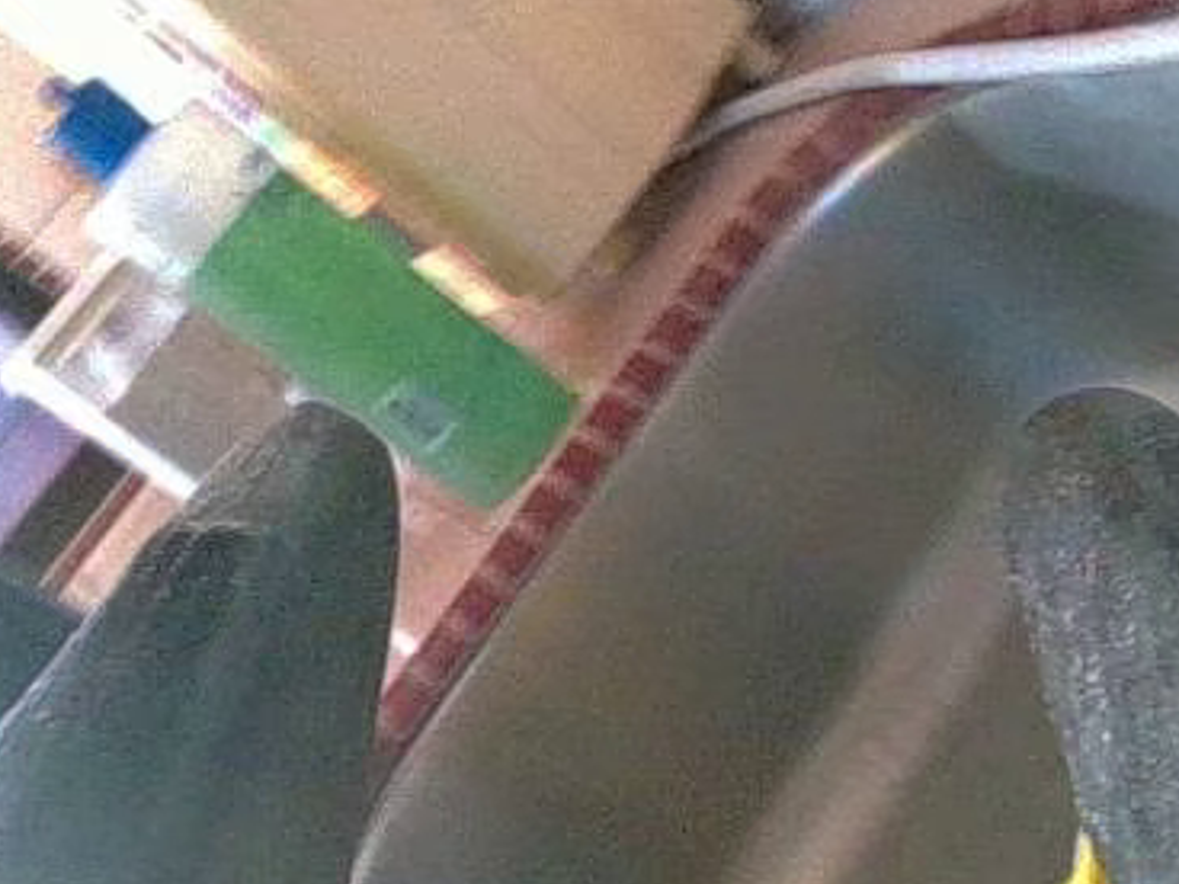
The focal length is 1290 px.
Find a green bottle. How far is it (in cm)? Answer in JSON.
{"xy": [203, 206], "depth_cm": 42.1}
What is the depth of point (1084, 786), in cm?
8.5
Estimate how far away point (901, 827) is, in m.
0.401
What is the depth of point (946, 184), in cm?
38.4
